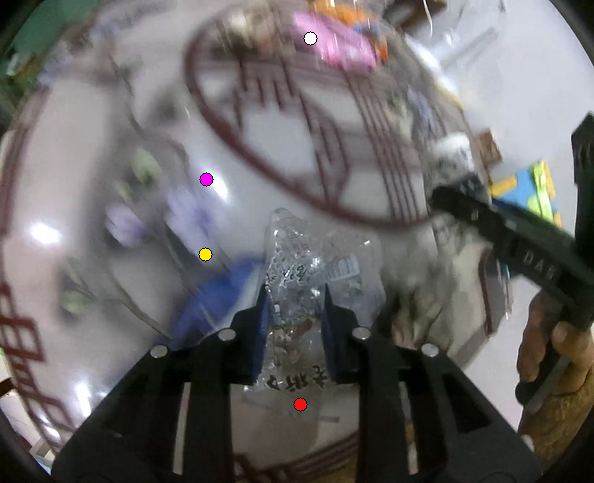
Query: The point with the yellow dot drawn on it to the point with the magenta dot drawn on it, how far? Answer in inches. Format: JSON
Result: {"value_in": 2}
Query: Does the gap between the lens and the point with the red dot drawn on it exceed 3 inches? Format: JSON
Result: {"value": true}
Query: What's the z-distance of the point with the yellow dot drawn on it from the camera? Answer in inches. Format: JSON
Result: {"value_in": 6}
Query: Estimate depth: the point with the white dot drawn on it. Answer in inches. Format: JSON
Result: {"value_in": 8}
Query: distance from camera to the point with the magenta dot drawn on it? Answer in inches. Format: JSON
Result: {"value_in": 6}
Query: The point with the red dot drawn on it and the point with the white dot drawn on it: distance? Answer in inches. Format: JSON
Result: {"value_in": 14}
